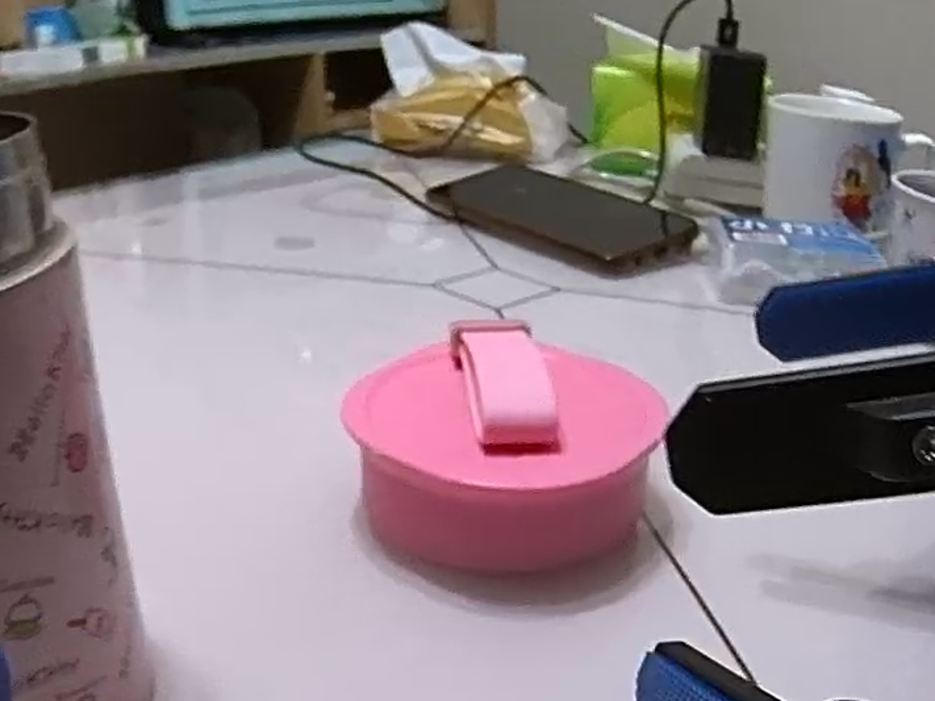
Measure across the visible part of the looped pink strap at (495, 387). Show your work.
Physical span ≈ 2.2 cm
Opposite edges: (467, 397), (548, 371)
Span in pixels = sqrt((548 - 467)^2 + (397 - 371)^2) = 85 px
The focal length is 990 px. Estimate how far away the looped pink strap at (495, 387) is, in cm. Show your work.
Distance from the camera = focal length * physical span / span in pixels = 990 * 2.2 / 85 = 25.6 cm
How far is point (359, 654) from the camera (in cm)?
22.6
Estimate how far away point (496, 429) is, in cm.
24.3
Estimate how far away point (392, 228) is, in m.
0.55
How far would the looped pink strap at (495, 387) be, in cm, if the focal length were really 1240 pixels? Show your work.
Distance from the camera = focal length * physical span / span in pixels = 1240 * 2.2 / 85 = 32.1 cm
